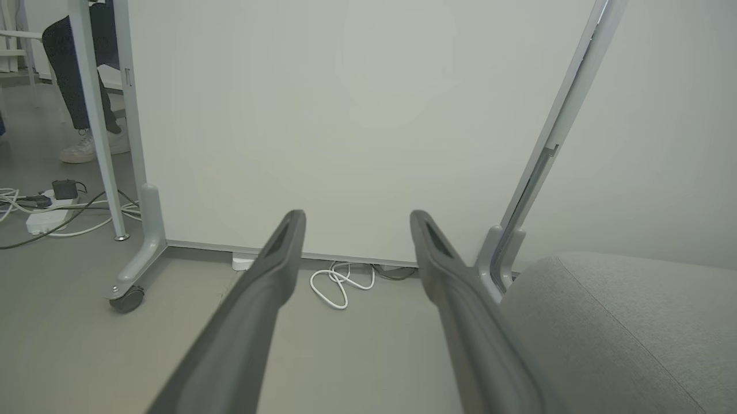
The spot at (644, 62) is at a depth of 64.9 cm.
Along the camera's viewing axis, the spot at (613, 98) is 68.5 cm out.
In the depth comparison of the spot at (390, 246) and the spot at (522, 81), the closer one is the spot at (522, 81).
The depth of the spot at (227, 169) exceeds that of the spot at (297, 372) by 10.2 cm.
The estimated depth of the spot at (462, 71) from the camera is 63.6 cm.
